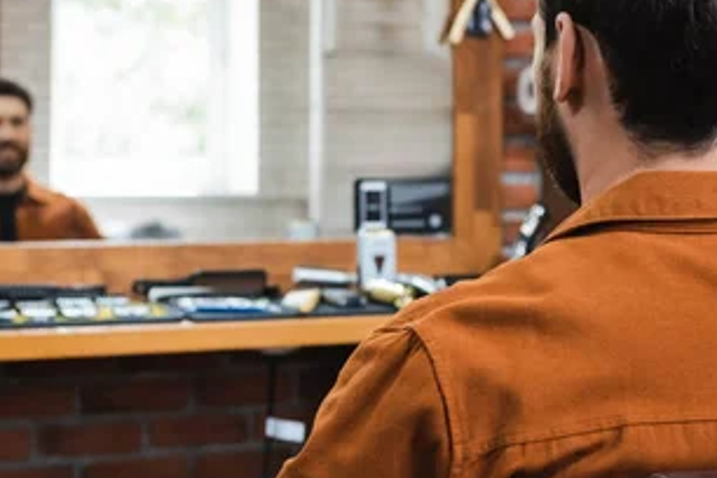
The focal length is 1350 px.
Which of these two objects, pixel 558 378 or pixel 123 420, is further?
pixel 123 420

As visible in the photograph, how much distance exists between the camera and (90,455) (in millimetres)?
2649

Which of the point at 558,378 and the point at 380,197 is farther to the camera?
the point at 380,197

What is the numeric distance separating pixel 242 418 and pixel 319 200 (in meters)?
0.55

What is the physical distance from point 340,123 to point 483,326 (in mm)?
2240

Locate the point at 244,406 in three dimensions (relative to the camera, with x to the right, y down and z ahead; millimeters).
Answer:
(-233, 344, 2774)

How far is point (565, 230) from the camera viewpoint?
116cm

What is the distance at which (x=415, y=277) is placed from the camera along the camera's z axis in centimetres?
271

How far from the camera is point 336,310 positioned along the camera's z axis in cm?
243

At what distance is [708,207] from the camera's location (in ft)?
3.81

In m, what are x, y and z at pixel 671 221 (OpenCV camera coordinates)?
(0.27, -0.01, 1.15)

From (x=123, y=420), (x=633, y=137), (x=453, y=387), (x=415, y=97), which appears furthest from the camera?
(x=415, y=97)

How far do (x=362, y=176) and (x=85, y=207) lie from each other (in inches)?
24.7

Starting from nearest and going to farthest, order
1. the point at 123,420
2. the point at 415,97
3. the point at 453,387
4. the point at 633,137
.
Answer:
the point at 453,387 < the point at 633,137 < the point at 123,420 < the point at 415,97

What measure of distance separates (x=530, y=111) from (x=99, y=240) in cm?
99

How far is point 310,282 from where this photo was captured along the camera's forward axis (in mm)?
2746

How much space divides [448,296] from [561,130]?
0.25 metres

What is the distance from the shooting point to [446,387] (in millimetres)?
1013

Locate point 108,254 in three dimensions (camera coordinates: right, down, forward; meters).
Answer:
(-0.50, 0.03, 2.71)

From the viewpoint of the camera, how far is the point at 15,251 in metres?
2.65

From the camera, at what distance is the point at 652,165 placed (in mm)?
1204

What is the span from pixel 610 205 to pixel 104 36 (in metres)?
2.38
